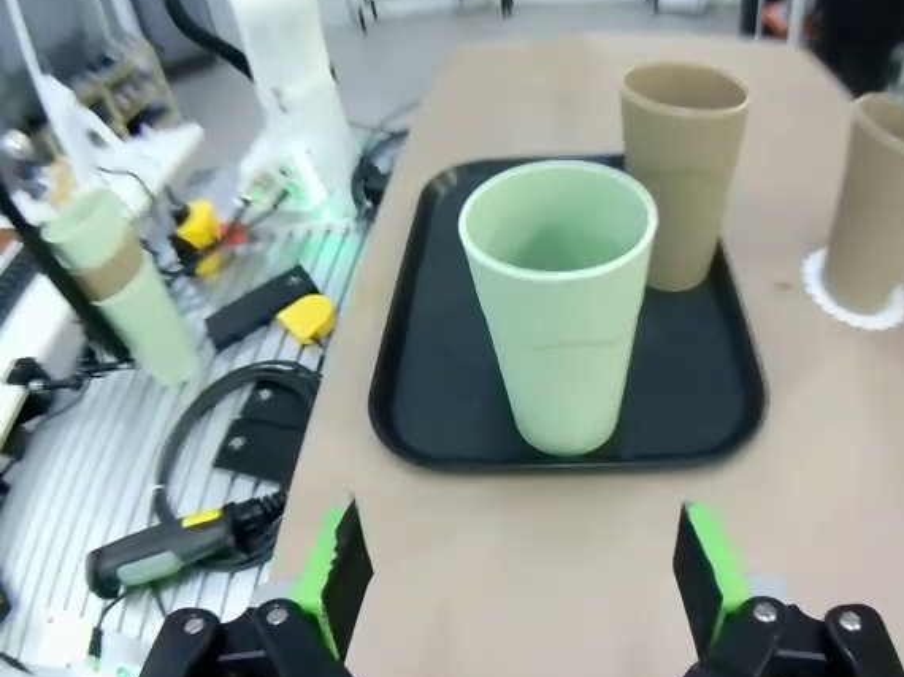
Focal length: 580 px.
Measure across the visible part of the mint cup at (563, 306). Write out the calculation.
Actual size: about 7.5 cm
Endpoints: (476, 290), (637, 321)
Size in pixels = sqrt((637 - 476)^2 + (321 - 290)^2) = 164 px
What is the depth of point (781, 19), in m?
2.444
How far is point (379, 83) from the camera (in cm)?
262.6
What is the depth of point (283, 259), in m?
0.742
